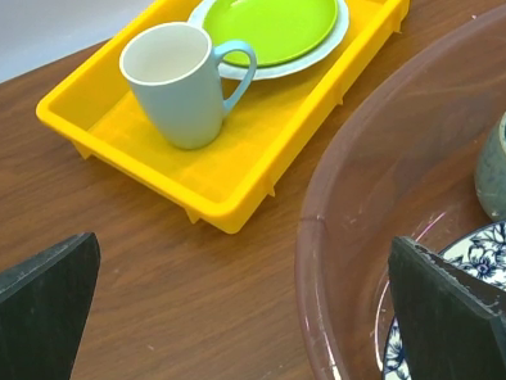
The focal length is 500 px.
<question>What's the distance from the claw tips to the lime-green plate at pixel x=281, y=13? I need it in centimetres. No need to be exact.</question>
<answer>45</answer>
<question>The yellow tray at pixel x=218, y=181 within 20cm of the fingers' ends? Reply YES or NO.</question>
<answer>NO</answer>
